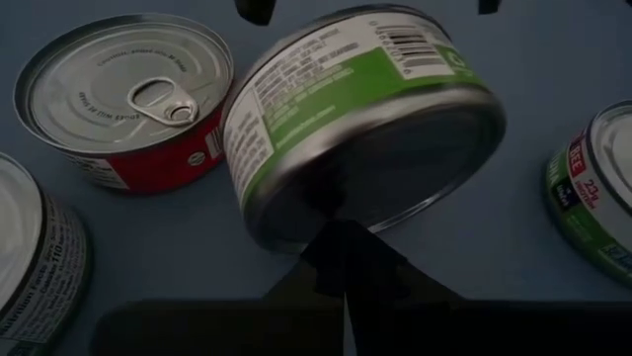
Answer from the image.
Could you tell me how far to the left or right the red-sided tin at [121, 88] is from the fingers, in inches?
3.6 inches left.
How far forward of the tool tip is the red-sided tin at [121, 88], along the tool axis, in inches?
About 1.6 inches.
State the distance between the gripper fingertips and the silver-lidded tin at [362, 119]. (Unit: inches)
About 2.1 inches.
